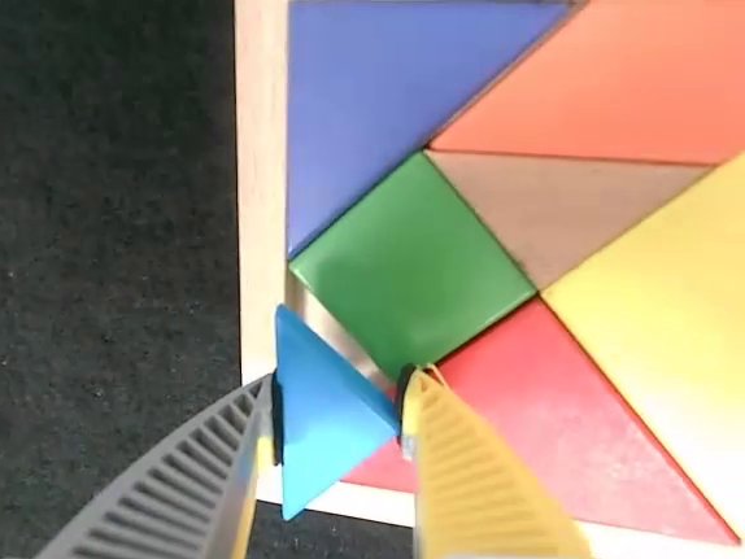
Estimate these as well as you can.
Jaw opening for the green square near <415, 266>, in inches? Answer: 1.4 inches
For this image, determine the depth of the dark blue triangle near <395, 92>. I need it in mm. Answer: 109 millimetres
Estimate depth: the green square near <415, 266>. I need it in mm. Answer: 118 millimetres
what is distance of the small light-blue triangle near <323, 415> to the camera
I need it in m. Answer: 0.115 metres
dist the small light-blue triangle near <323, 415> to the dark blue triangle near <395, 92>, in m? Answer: 0.062 metres
